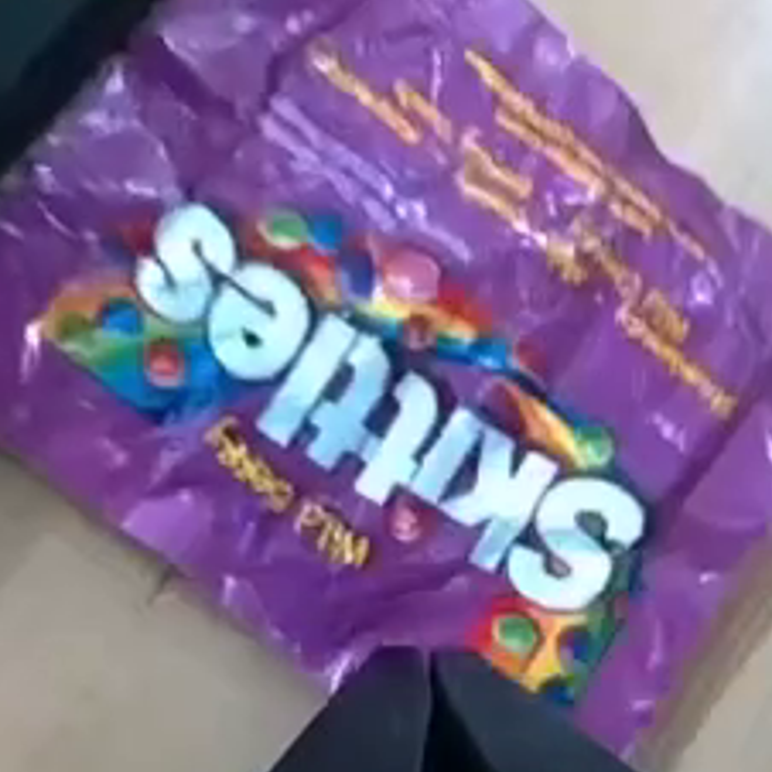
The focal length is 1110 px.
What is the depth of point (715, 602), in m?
0.120
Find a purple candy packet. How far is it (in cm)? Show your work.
Pixel: (346, 309)
Edge pixels: (93, 86), (753, 550)
Size in the image = √((753 − 93)² + (550 − 86)²) = 807 px
True size ≈ 8.4 cm
Depth = focal length × true size ÷ size in the image = 1110 × 8.4 ÷ 807 = 11.6 cm
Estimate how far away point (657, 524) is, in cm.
11.8
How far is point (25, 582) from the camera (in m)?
0.106
